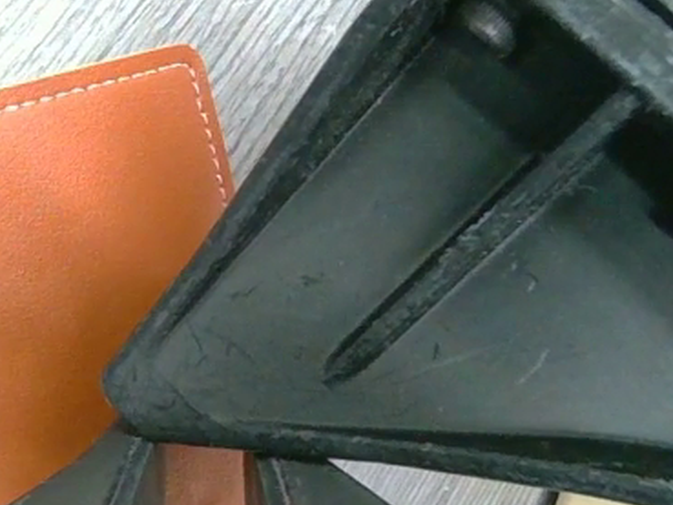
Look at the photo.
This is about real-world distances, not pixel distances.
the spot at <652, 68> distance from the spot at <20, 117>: 4 inches.
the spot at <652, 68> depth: 3 inches.
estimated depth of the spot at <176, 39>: 7 inches.
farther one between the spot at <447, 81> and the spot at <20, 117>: The spot at <20, 117>.
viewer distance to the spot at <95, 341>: 5 inches.
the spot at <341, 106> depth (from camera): 3 inches.
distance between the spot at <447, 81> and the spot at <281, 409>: 2 inches.
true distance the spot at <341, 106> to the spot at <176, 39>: 4 inches.
